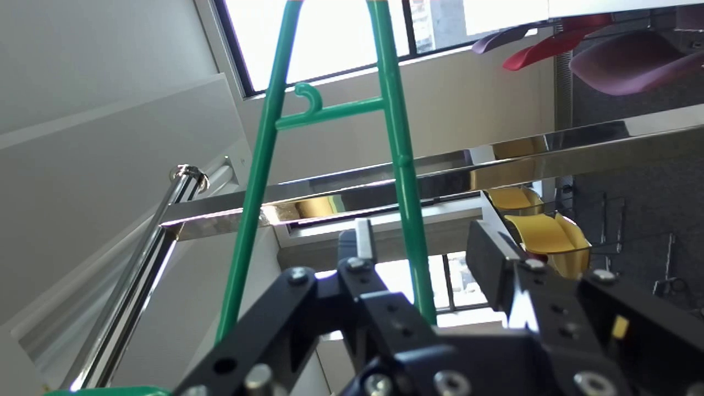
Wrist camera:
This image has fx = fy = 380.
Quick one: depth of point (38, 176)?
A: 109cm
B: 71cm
A
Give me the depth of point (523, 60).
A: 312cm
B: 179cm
B
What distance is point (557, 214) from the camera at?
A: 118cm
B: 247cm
B
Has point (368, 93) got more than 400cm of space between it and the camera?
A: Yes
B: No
B
